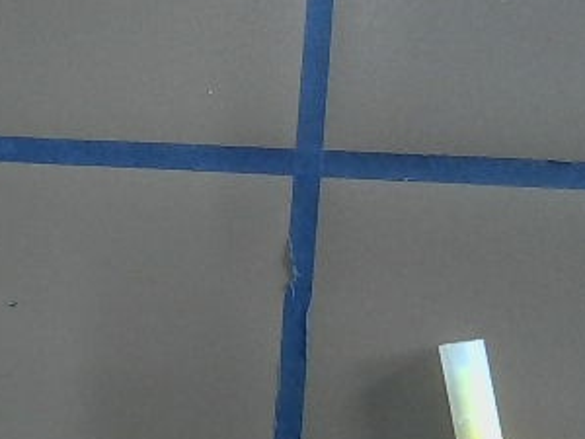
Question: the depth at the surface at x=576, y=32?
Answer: 324 millimetres

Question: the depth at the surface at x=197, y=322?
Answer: 332 millimetres

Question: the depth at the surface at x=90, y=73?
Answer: 346 millimetres

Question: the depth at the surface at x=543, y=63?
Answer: 324 millimetres

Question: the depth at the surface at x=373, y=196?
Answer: 328 millimetres

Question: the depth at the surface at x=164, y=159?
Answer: 338 millimetres

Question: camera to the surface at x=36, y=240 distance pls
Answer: 343 millimetres

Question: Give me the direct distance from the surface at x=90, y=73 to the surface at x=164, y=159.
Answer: 46 millimetres

